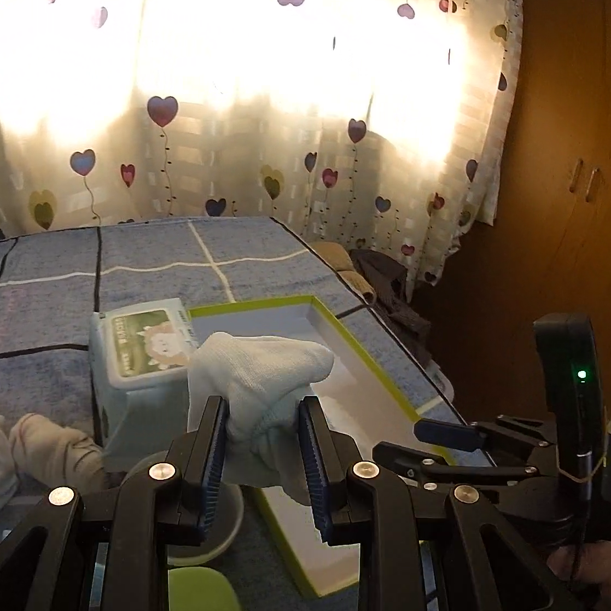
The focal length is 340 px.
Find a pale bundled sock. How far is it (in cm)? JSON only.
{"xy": [262, 377], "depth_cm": 11.4}
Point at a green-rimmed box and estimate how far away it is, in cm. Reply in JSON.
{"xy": [363, 404], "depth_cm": 31.0}
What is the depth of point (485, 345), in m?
0.86
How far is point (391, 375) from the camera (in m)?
0.34
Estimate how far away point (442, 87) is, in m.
0.61
